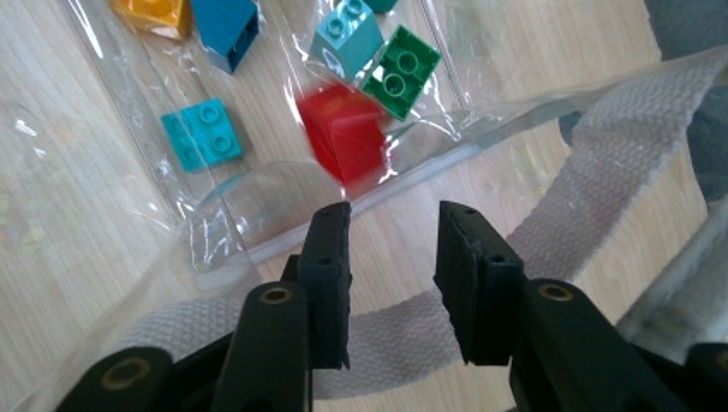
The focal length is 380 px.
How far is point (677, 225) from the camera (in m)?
0.308
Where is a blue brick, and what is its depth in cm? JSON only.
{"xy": [225, 26], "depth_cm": 18.6}
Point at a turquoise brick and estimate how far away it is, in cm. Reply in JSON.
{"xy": [201, 133], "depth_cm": 19.5}
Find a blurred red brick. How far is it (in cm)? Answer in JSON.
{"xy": [344, 143], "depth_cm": 20.6}
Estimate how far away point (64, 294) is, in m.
0.201
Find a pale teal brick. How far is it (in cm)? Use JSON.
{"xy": [345, 40], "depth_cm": 20.1}
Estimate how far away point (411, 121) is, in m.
0.245
